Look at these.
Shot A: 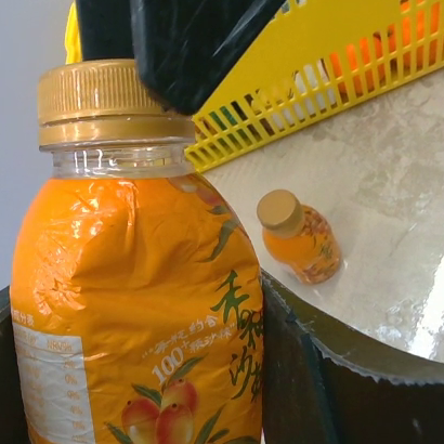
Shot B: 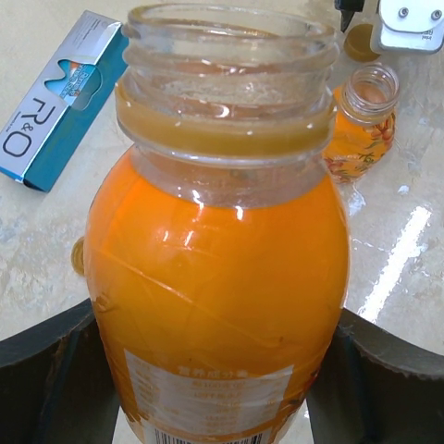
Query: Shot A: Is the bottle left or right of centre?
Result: Left.
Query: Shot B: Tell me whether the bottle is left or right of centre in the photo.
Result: Right.
